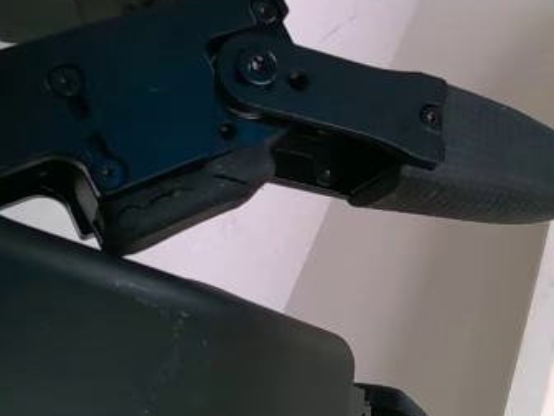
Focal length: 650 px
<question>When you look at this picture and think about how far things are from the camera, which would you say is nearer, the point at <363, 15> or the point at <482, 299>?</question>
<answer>The point at <363, 15></answer>
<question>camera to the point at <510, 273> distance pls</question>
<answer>1083 millimeters</answer>
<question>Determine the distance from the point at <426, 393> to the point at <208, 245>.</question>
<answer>640 millimeters</answer>
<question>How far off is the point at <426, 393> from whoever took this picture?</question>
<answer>1051 millimeters</answer>
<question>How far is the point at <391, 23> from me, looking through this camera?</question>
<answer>861 millimeters</answer>
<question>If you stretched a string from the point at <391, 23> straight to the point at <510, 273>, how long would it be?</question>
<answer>485 millimeters</answer>
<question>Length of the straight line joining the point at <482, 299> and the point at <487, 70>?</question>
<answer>465 millimeters</answer>
